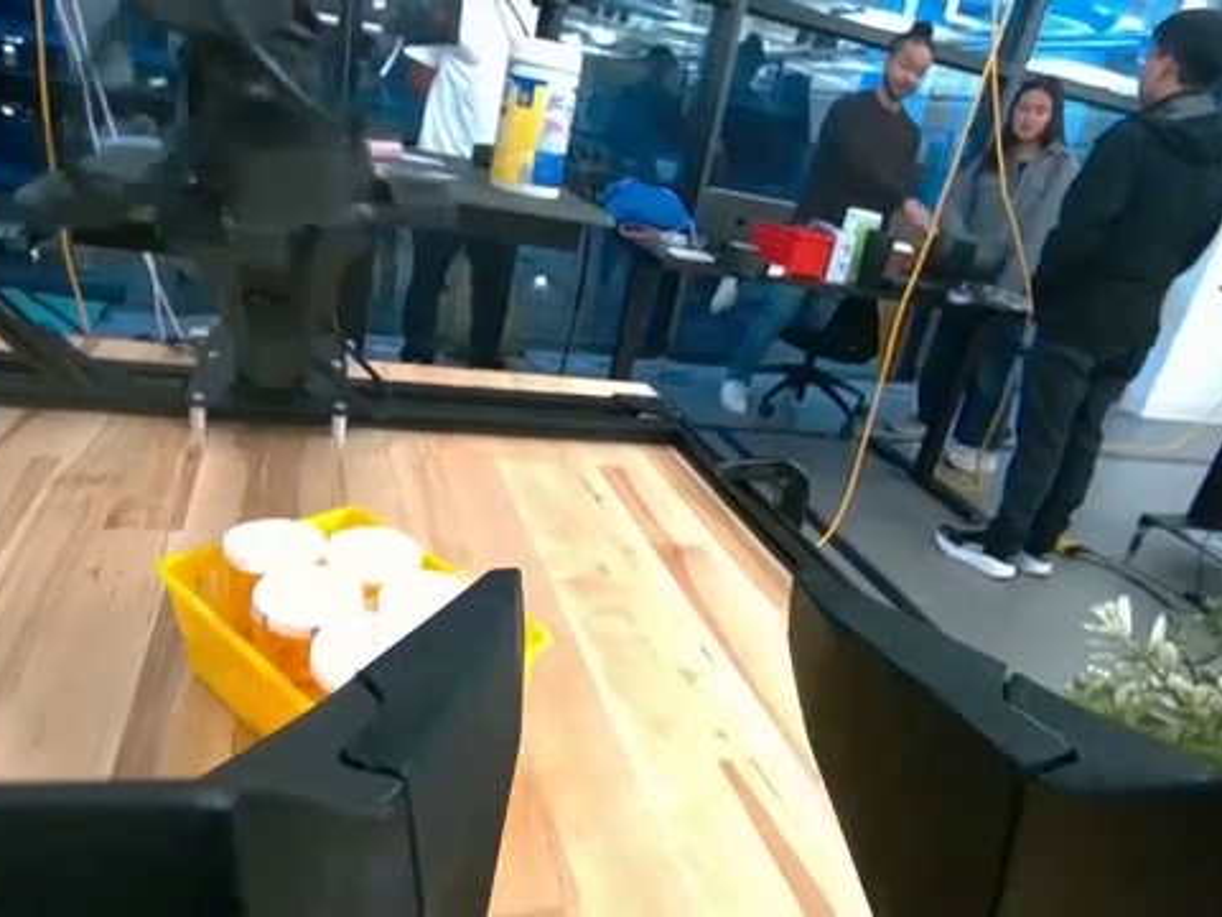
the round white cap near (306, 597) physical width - 4.4 centimetres
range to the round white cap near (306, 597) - 34.8 centimetres
